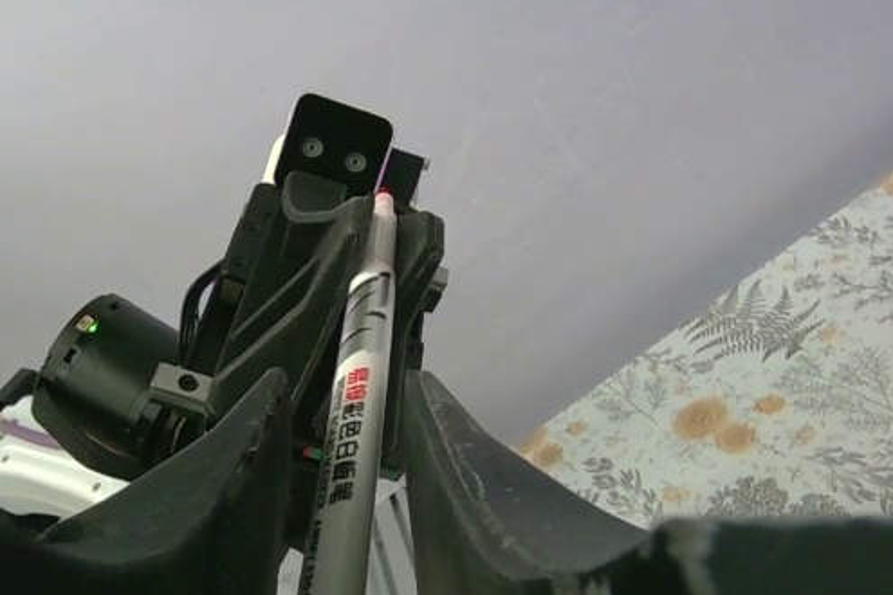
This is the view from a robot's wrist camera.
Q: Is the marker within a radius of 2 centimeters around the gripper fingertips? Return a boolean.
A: false
